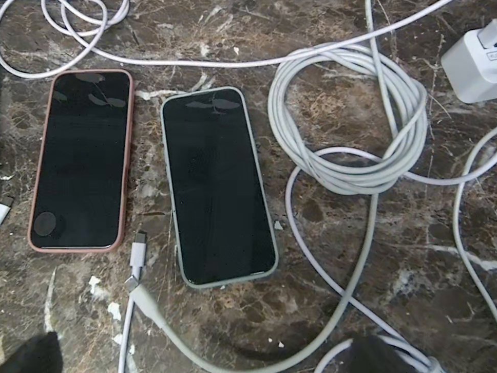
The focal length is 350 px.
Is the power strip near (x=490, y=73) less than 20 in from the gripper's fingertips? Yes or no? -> Yes
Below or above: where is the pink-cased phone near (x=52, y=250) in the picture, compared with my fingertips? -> Above
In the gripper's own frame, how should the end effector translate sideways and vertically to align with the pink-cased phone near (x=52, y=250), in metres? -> Left 0.114 m and down 0.095 m
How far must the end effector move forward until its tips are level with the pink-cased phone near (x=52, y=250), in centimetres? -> About 14.1 cm
